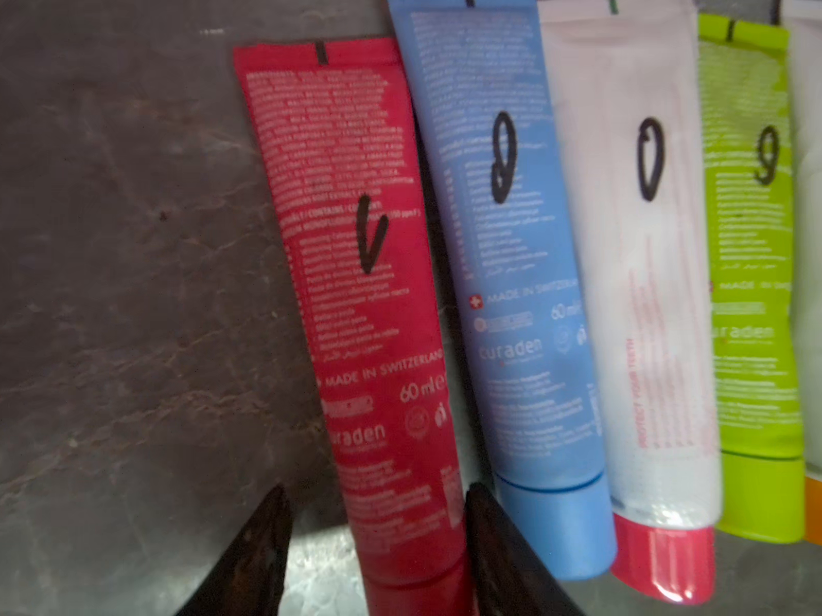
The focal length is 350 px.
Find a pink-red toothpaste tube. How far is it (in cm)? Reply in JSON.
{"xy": [327, 93], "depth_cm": 8.9}
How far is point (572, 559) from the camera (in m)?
0.09
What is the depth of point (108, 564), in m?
0.09
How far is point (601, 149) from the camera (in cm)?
9.7
